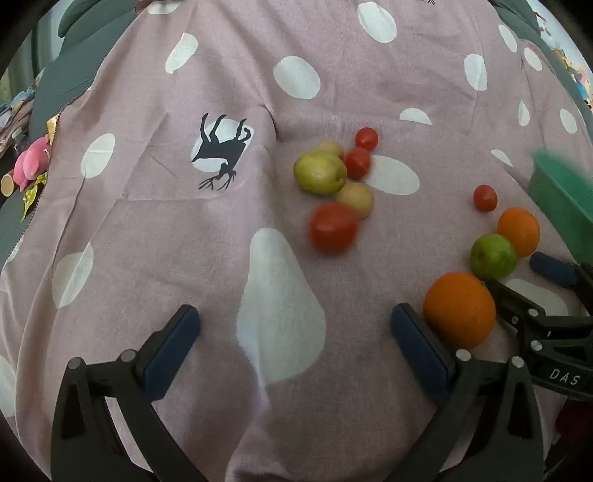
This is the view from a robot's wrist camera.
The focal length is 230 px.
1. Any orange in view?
Yes.
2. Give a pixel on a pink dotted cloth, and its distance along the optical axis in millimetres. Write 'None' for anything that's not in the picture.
(185, 241), 142 mm
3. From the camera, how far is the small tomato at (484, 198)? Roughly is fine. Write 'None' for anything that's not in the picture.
155 mm.
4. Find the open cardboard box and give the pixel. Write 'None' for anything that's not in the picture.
None
